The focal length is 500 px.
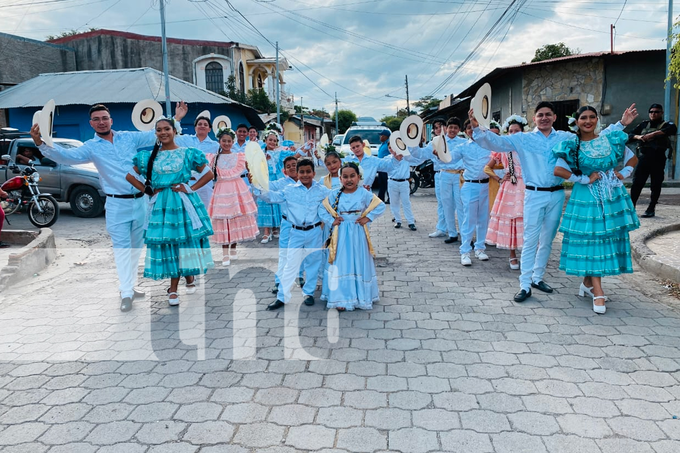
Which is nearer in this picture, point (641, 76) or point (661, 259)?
point (661, 259)

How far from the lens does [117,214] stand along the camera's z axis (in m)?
5.21

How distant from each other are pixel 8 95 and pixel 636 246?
2494 centimetres

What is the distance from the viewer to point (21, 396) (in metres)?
3.30

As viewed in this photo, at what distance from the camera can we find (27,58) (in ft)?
84.2

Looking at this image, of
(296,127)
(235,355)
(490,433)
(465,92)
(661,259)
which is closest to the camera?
(490,433)

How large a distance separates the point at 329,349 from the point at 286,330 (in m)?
0.58

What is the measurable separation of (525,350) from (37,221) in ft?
31.9

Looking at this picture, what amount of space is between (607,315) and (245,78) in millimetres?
33228

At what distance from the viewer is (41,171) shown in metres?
11.2

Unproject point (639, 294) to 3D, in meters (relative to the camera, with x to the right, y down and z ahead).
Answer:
(3.10, 0.70, 5.20)

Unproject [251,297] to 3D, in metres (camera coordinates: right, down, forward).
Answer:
(-0.94, 0.75, 5.34)

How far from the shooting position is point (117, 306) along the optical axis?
17.0 feet

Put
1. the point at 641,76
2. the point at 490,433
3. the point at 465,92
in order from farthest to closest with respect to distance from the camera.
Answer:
1. the point at 465,92
2. the point at 641,76
3. the point at 490,433

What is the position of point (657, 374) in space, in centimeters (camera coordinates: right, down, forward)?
(212, 99, 336)

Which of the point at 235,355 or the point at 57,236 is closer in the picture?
the point at 235,355

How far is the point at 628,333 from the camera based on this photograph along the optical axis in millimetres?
4098

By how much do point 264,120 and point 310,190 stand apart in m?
28.7

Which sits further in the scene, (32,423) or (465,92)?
(465,92)

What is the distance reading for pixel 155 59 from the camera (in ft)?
100

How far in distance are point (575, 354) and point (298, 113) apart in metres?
45.8

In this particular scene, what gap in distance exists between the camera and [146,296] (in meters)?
5.55

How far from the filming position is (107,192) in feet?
17.3
